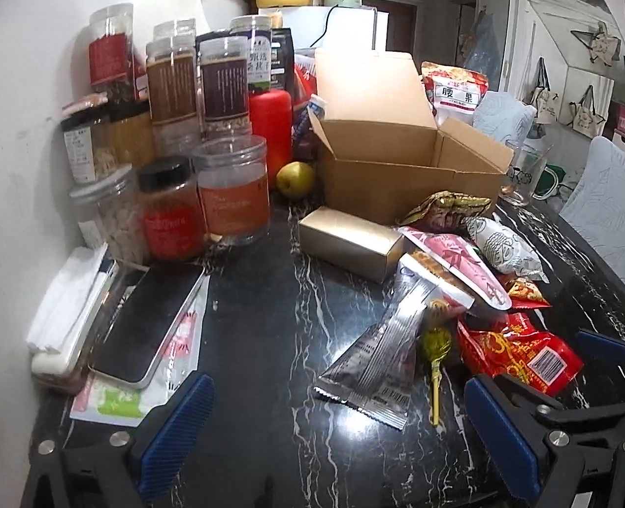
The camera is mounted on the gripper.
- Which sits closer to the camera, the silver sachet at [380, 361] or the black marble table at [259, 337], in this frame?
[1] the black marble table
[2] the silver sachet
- [2] the silver sachet
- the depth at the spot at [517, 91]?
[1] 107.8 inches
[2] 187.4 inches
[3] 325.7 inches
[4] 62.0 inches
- [4] 62.0 inches
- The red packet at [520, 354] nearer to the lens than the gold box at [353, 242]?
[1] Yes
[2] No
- [1] Yes
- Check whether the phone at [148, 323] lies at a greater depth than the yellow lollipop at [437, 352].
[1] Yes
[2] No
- [1] Yes
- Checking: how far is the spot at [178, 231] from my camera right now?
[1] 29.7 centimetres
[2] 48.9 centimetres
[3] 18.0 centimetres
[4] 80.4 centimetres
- [1] 29.7 centimetres
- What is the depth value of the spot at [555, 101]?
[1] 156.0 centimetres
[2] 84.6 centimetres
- [1] 156.0 centimetres
